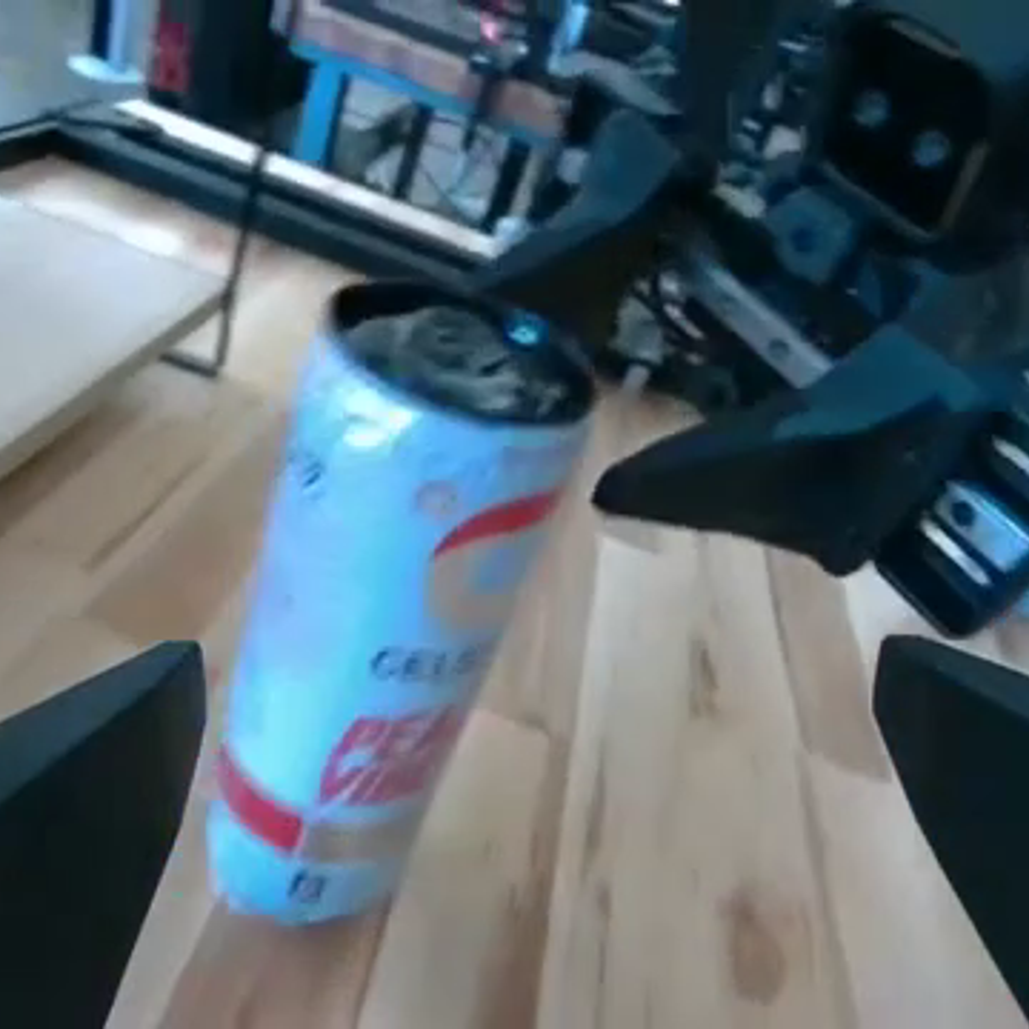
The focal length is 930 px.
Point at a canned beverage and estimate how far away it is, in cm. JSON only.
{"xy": [441, 415], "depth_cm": 15.6}
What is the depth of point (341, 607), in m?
0.177
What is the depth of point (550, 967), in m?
0.255
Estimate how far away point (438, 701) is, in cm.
19.4
